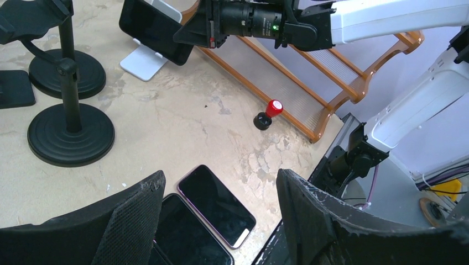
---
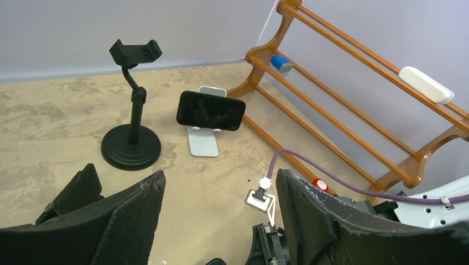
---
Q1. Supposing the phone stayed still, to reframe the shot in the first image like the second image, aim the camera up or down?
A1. Down

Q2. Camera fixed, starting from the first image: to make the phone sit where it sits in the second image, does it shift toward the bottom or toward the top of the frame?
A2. Toward the top

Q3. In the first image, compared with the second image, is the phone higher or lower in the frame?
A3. Lower

